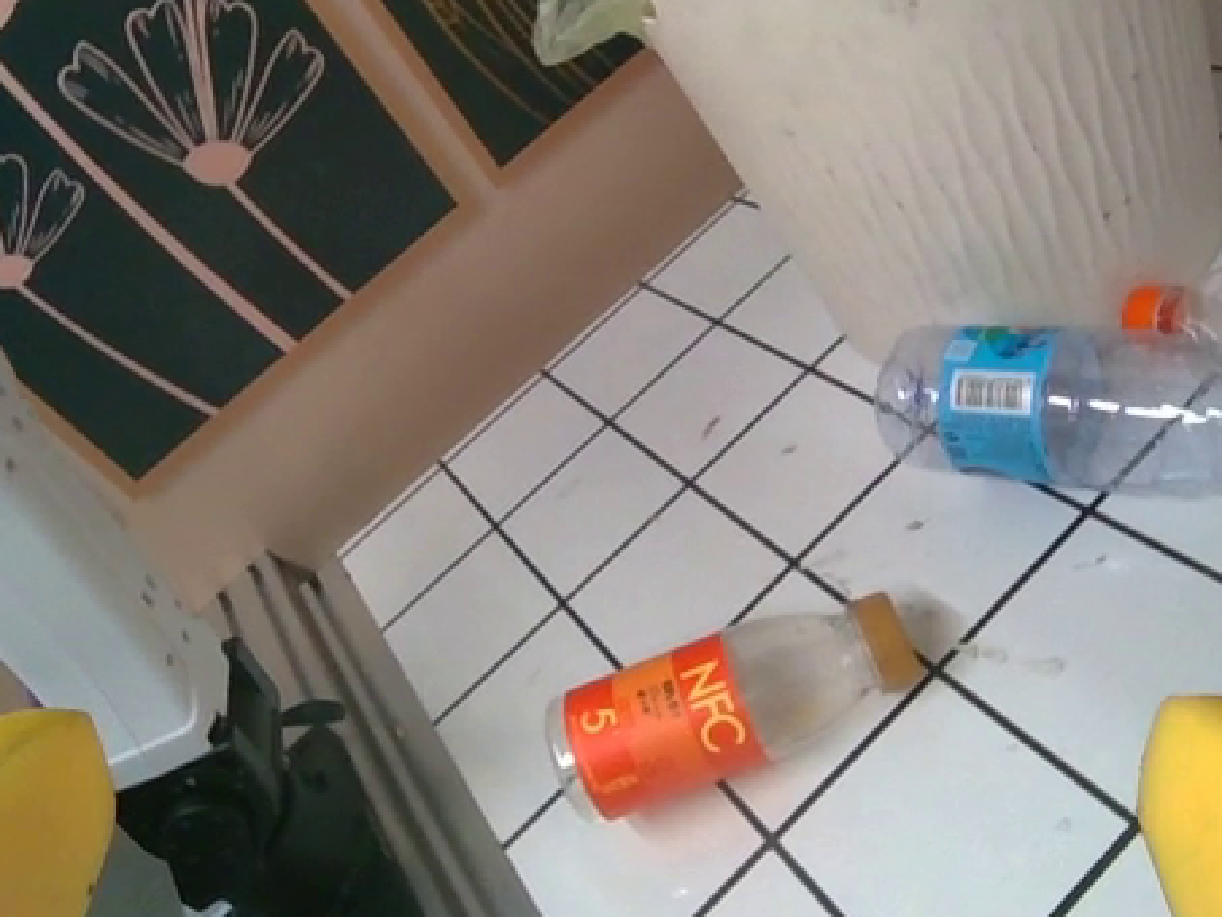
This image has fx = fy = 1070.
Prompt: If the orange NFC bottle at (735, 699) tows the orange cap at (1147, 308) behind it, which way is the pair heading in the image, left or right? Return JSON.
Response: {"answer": "left"}

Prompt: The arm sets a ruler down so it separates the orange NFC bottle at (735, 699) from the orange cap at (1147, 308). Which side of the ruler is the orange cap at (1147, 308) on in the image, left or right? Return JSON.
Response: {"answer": "right"}

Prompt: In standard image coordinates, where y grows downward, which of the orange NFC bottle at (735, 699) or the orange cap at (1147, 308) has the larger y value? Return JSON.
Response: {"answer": "the orange NFC bottle"}

